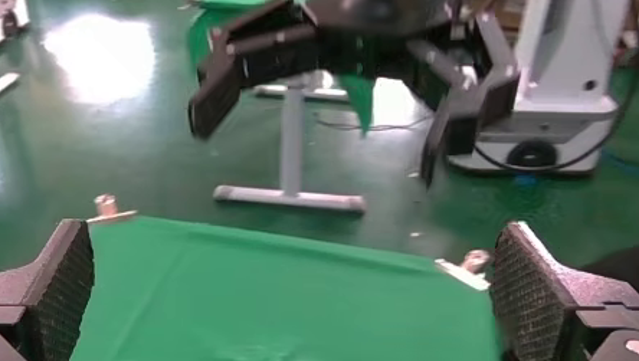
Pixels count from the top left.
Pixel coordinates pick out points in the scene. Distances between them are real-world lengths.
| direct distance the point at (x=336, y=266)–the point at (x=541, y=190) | 6.8 feet |
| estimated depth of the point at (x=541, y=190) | 9.0 feet |
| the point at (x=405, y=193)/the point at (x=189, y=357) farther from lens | the point at (x=405, y=193) |
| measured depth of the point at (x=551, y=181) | 9.3 feet |
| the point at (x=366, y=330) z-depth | 2.6 feet |
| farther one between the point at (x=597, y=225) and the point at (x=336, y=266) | the point at (x=597, y=225) |
